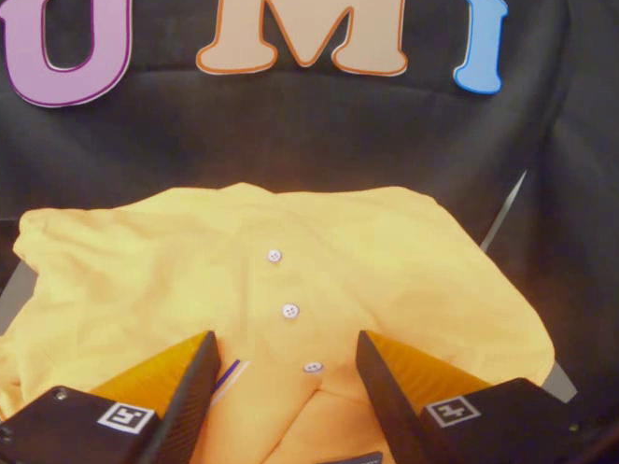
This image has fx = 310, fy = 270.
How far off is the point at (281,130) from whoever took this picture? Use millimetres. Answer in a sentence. Relative to the camera, the point at (281,130) sits at a depth of 459 millimetres.
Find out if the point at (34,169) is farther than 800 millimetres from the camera no
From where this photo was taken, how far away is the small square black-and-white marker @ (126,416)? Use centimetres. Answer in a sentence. The range from the camera to the small square black-and-white marker @ (126,416) is 5.9 centimetres.
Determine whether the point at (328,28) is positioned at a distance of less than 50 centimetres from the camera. yes
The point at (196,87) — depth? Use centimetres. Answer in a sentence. From the viewpoint of this photo, the point at (196,87) is 37.3 centimetres away.
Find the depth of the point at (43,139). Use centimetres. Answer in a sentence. The point at (43,139) lies at roughly 34.9 centimetres from the camera.
